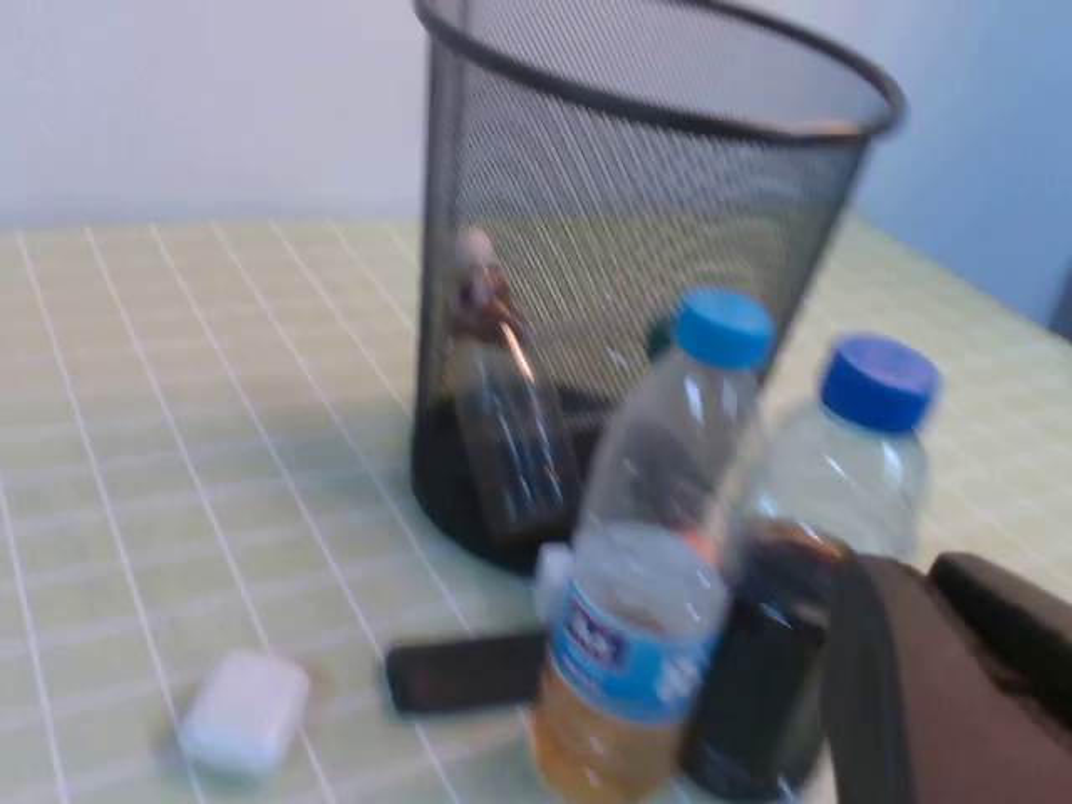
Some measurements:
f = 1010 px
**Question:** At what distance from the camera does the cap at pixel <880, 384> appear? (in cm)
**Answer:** 34.8

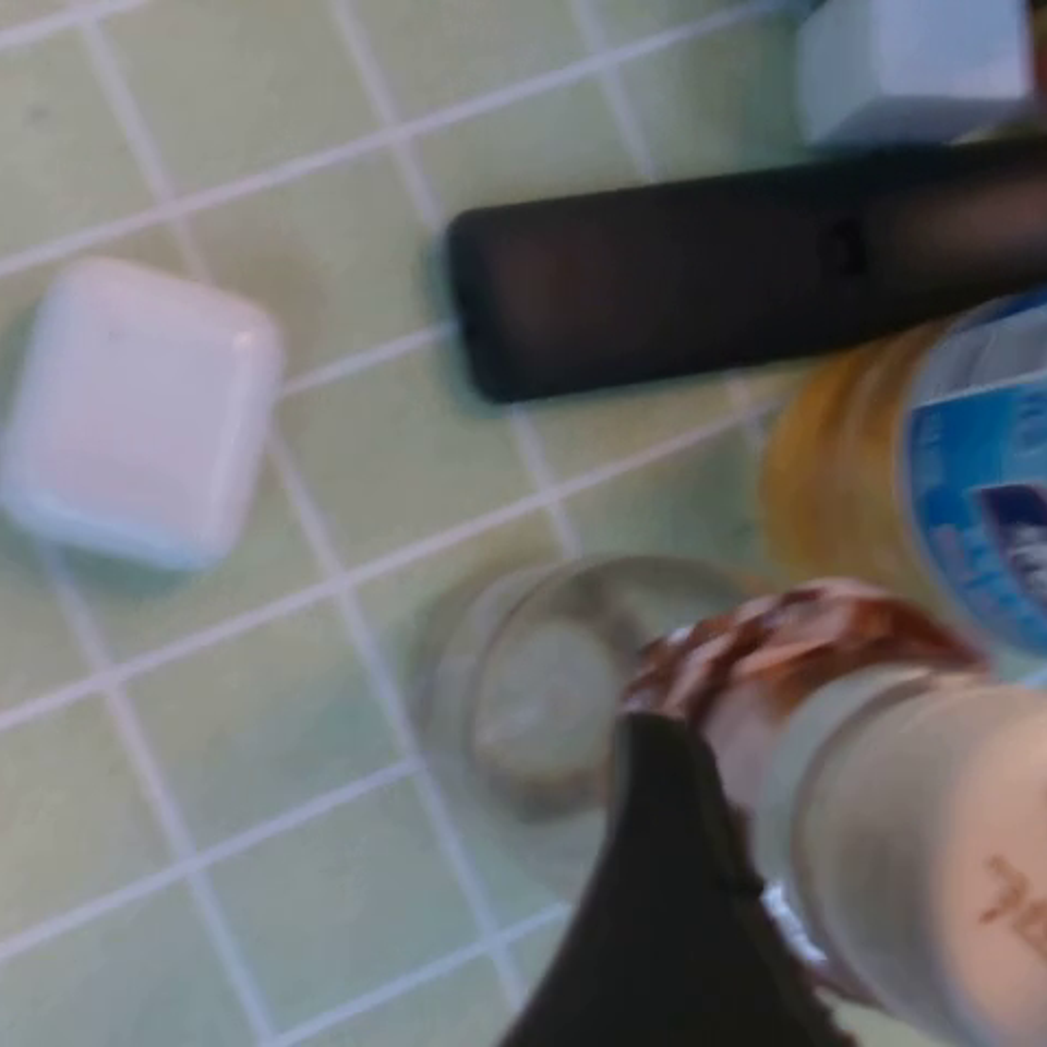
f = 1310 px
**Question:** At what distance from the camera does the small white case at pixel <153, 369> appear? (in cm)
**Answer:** 23.5

